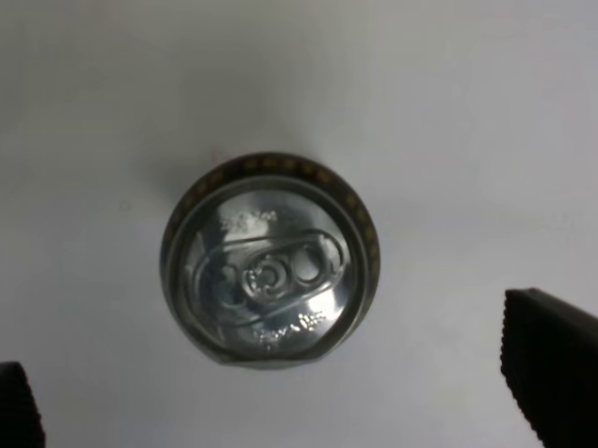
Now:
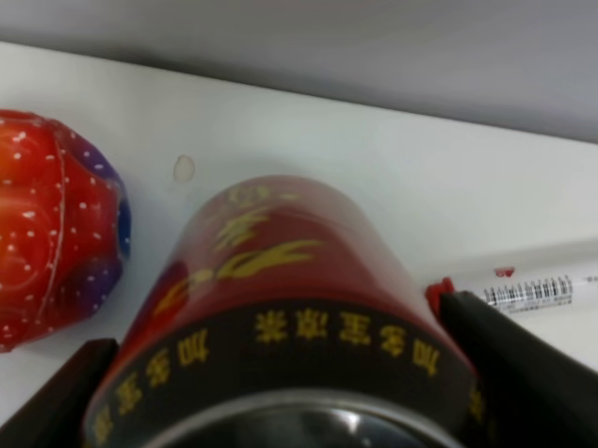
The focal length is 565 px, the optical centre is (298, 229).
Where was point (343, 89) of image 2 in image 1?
out of view
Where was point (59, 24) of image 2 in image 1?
out of view
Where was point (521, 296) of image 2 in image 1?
out of view
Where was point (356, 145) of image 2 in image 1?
out of view
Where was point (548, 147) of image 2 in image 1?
out of view
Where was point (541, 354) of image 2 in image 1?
on the gripper
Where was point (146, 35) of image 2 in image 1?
out of view
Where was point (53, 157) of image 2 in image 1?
out of view
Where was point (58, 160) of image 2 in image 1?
out of view
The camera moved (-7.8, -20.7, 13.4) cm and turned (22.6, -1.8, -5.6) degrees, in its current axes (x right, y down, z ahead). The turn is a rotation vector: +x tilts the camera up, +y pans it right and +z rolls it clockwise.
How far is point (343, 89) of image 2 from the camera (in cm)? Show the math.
In image 1: out of view, so can't triangulate
Depth by eye ≈ 21.8 cm
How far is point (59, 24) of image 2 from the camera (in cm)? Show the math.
In image 1: out of view, so can't triangulate
Depth by eye ≈ 21.1 cm
